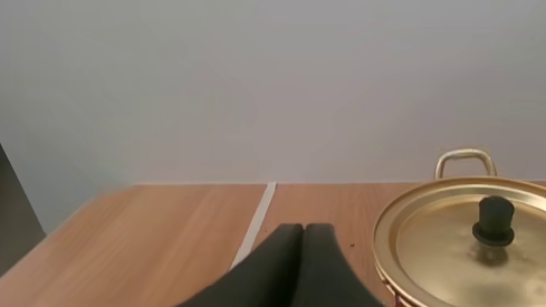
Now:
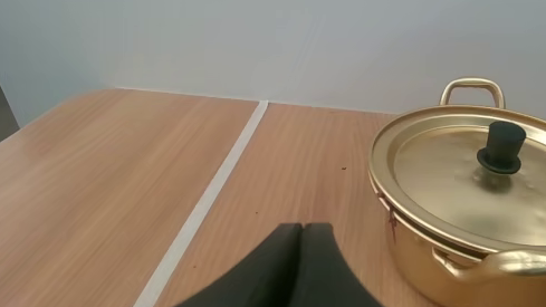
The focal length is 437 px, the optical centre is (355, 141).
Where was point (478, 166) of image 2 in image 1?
[474, 241]
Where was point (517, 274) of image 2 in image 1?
out of view
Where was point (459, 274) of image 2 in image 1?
out of view
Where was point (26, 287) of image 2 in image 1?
out of view
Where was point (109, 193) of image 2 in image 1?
out of view
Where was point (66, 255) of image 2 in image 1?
out of view
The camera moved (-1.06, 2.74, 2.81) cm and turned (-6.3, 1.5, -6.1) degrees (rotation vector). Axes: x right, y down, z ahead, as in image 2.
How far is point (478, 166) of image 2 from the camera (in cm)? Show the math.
In image 1: (474, 241)
Lens distortion: small
Corrected for the turn = (474, 241) rotated by (6.3, -1.5, 6.1) degrees = (451, 202)
Disparity in y = 202 − 166 = 36 px
Pixels from centre = 202 − 141 = 61 px
Depth = (focal length × move down − pixels from centre × move ahead) ÷ disparity = (437 × 2.74 − 61 × 2.81) ÷ 36 = (1197.38 − 171.41) ÷ 36 = 1025.97 ÷ 36 = 28.5 cm
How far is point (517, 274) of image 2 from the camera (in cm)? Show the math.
In image 1: out of view, so can't triangulate
Estimated depth ≈ 20.1 cm
